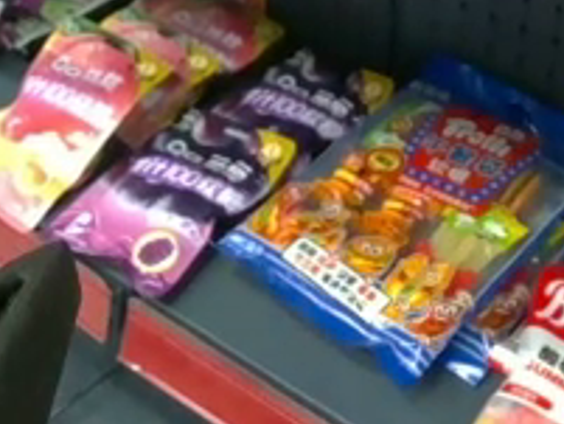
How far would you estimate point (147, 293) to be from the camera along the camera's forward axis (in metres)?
0.60

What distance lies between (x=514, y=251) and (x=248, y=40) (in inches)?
12.39

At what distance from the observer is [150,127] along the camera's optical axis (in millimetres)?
709

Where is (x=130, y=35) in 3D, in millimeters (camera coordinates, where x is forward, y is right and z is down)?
(762, -117, -137)

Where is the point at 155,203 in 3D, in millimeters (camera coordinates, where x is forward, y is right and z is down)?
(640, -84, -4)

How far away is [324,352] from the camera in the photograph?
0.56 metres

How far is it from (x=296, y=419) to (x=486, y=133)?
9.47 inches

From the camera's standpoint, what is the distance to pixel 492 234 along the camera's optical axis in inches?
22.49

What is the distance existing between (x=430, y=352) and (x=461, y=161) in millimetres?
153

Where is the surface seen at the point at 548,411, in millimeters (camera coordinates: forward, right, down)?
(484, 145, 109)

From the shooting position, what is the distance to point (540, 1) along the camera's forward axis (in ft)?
2.05

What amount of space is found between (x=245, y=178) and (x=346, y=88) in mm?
118

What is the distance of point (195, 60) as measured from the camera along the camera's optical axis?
74.0 centimetres

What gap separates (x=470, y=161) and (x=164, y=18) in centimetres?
31.3

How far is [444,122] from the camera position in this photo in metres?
0.64

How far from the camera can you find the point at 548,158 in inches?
24.33

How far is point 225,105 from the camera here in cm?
71.9

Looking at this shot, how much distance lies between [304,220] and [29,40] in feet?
1.13
